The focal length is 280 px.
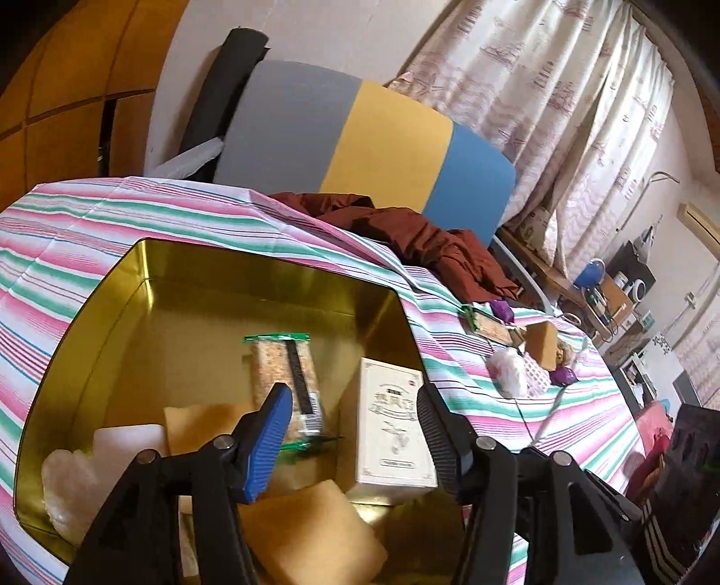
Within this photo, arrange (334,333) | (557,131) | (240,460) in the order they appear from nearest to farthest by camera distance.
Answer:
(240,460) < (334,333) < (557,131)

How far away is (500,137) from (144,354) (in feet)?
4.686

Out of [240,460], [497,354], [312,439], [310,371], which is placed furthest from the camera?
[497,354]

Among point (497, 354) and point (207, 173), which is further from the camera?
point (207, 173)

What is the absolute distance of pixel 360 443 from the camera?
0.150 m

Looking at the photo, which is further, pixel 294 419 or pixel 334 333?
pixel 334 333

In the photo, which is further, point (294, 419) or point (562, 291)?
point (562, 291)

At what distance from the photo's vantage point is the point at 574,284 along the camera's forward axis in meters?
1.596

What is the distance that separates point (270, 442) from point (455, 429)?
0.210ft

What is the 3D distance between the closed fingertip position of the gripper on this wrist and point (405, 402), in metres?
0.070

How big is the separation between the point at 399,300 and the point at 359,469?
176 millimetres

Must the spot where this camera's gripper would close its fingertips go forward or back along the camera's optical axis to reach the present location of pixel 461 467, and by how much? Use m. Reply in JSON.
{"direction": "back", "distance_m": 0.063}

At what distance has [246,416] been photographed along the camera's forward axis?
0.299 feet

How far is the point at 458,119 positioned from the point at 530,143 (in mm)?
370

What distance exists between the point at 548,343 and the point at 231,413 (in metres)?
0.448

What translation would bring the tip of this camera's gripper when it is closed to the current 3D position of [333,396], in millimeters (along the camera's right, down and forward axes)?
(-18, 36, 100)

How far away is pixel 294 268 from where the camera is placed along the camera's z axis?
262 mm

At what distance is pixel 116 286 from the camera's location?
175 millimetres

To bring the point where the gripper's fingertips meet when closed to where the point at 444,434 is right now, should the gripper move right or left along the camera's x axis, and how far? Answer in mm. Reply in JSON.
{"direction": "right", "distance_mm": 31}

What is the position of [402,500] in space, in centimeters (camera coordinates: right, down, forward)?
(3.3, 12.9, 15.9)

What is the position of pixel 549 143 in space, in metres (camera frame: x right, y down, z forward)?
(0.912, -0.800, 0.861)

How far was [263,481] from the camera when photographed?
0.074 m

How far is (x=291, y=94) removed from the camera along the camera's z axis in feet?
2.239

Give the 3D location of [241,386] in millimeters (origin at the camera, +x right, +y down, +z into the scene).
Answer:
(-90, 58, 204)

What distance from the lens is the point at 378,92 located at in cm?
72.5

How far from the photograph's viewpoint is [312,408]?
191mm

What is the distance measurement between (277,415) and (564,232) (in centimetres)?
164.1
